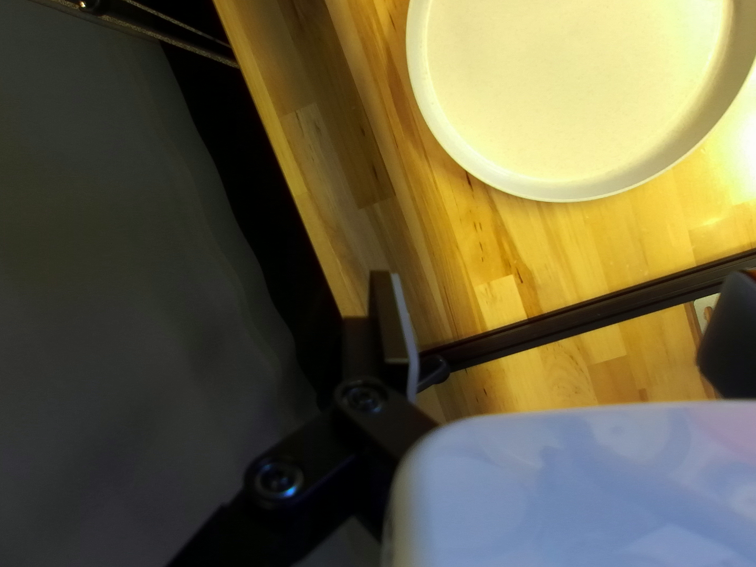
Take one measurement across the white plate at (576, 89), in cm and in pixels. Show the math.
Actual span ≈ 22.5 cm
Edges: (417, 100), (732, 100)
Apparent span = 732 − 417 = 315 px
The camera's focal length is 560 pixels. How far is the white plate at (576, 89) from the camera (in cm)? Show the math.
Distance = focal length × actual span ÷ apparent span = 560 × 22.5 ÷ 315 = 40.0 cm
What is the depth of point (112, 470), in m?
0.395
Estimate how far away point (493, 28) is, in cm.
42.7
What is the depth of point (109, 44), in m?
0.537
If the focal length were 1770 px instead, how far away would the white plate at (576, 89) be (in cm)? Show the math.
Distance = focal length × actual span ÷ apparent span = 1770 × 22.5 ÷ 315 = 126.4 cm
